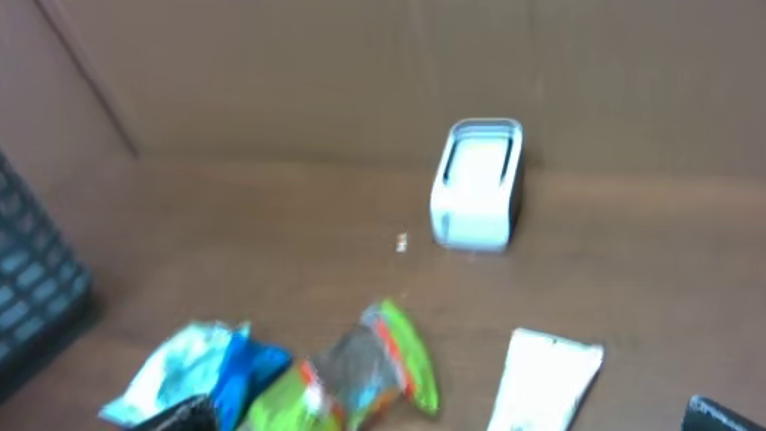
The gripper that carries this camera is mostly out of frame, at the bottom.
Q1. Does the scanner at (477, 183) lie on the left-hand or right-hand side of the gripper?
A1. right

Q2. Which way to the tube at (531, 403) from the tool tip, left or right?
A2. right

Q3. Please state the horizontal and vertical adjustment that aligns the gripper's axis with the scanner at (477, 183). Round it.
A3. 3 cm right, 8 cm down

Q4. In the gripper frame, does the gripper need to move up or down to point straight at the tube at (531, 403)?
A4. down

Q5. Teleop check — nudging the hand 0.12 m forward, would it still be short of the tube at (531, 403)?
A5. yes

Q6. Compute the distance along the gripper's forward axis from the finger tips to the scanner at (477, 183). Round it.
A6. 43 cm

